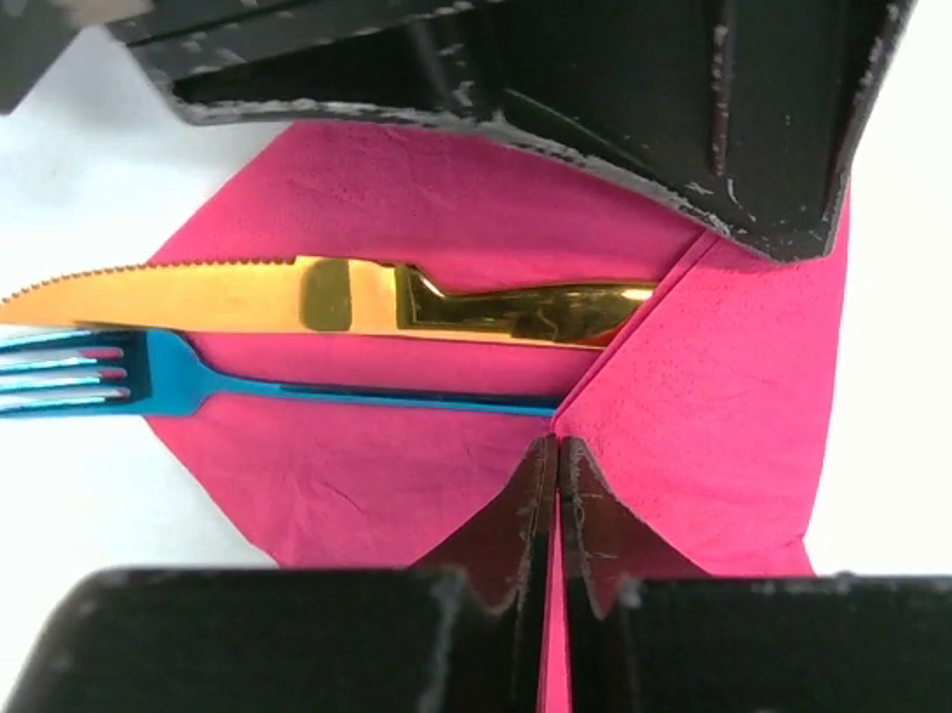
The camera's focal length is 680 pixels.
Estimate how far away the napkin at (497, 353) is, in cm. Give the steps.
Actual size ≈ 16.5 cm
Opposite edges: (191, 338), (832, 371)
Apparent size = √((832 − 191)² + (371 − 338)²) = 642 px
Distance = focal length × actual size ÷ apparent size = 680 × 16.5 ÷ 642 = 17.5 cm
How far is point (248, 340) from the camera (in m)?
0.176
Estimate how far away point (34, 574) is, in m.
0.195
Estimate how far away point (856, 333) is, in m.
0.170
